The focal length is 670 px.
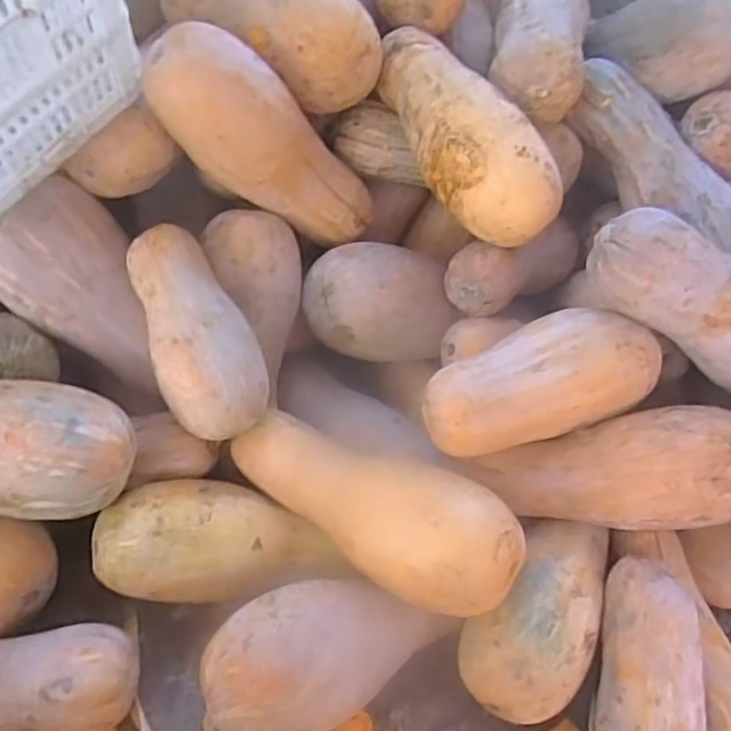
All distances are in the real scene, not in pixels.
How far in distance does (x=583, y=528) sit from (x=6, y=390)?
2.224 feet

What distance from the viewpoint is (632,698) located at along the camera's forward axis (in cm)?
69.0

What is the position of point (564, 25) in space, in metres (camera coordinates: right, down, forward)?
(0.277, -0.473, 0.927)

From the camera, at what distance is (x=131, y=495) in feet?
2.539

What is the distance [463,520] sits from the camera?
0.674 metres

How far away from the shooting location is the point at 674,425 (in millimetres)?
772

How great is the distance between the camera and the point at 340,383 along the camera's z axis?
38.94 inches

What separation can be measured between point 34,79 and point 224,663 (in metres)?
0.625

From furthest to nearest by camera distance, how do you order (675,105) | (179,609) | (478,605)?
(675,105) → (179,609) → (478,605)

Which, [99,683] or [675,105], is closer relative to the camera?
[99,683]

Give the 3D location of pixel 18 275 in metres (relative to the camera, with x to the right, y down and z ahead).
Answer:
(-0.423, -0.109, 0.816)

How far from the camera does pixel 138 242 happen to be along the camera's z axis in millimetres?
814

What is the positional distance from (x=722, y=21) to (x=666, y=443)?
1.819 feet

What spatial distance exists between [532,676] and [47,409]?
1.906 ft

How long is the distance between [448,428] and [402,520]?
11.1 centimetres

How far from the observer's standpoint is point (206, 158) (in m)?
0.786

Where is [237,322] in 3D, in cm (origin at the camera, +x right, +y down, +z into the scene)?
(-15.4, -5.1, 79.8)

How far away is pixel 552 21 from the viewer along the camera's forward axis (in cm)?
91.8

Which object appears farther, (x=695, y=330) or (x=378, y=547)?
(x=695, y=330)

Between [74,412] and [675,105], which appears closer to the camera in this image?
[74,412]

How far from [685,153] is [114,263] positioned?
2.568 feet

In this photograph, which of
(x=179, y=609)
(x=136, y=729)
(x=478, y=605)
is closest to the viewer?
(x=478, y=605)

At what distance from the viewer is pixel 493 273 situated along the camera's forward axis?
2.891ft
